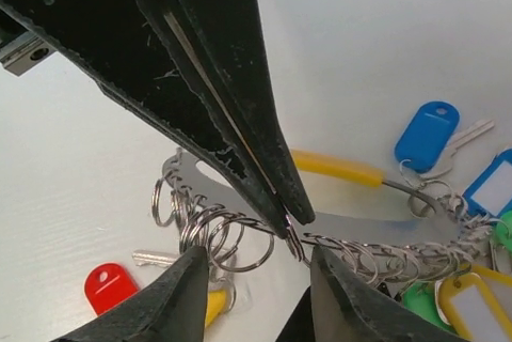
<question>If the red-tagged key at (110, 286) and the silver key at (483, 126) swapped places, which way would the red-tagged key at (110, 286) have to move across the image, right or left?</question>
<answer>right</answer>
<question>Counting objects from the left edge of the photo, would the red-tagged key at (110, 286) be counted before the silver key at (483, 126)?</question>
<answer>yes</answer>
